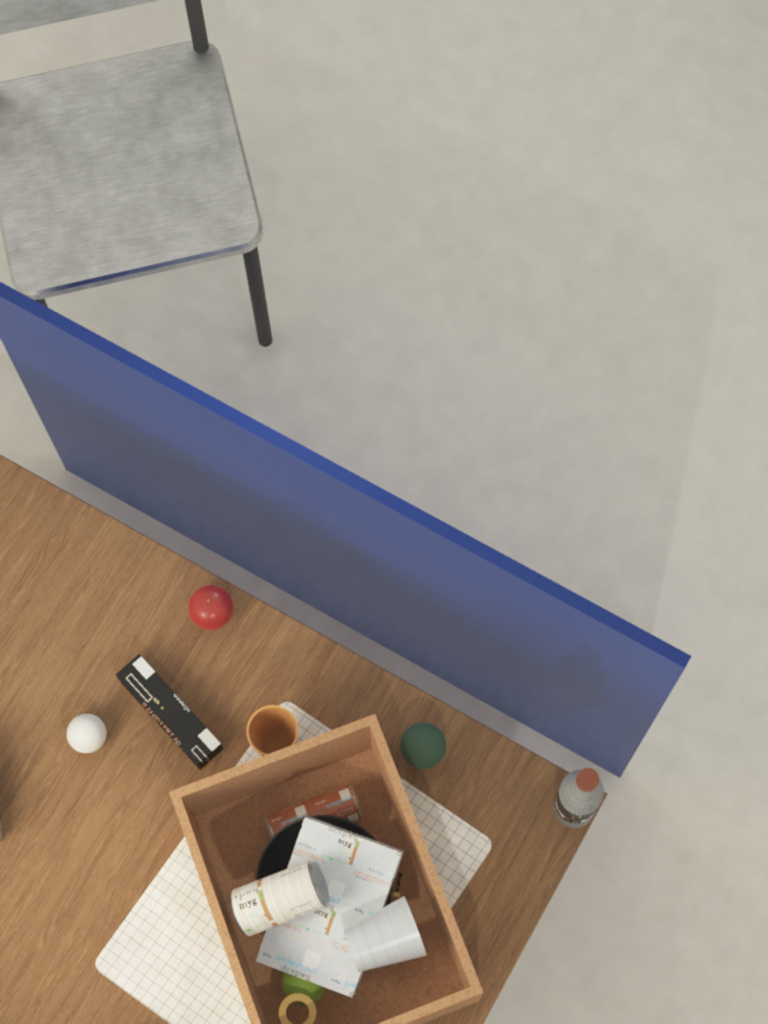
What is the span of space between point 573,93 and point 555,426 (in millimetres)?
718

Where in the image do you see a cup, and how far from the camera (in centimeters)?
(385, 937), 260.1 centimeters

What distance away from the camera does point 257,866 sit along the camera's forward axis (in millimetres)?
2801

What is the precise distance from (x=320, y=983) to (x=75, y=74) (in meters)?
1.69

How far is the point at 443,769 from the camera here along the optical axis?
2.85 meters

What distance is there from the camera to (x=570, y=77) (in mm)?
3969

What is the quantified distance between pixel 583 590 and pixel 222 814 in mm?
1054

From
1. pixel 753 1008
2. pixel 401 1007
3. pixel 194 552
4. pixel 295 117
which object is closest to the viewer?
pixel 401 1007

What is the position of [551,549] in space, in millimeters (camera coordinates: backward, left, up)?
(-3664, -313, -70)

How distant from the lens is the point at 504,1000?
11.199 feet

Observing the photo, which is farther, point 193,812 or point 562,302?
point 562,302

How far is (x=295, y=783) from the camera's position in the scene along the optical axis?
2.84 meters

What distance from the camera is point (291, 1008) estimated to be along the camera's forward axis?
2.74 meters

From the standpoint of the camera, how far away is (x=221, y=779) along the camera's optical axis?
2672 millimetres

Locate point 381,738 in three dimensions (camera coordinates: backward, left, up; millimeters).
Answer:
(-2687, 3, -310)

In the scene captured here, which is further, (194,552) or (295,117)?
(295,117)

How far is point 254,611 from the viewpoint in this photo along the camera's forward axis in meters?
2.92

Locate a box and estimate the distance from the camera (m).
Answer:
(169, 712), 2.834 m

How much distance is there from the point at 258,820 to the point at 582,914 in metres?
0.87
